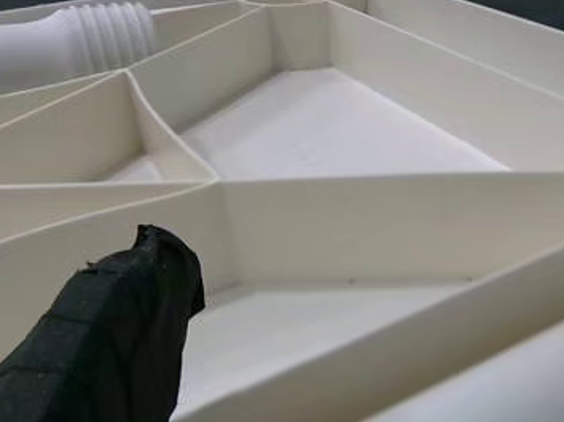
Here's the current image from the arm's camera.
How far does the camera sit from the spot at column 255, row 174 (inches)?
9.6 inches.
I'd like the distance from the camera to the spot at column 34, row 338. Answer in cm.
7.4 centimetres.
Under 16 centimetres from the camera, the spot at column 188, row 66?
No.
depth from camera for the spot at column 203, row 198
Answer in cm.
17.6 centimetres.
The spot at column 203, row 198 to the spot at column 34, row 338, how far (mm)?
104 millimetres.
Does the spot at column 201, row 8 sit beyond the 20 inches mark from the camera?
No.
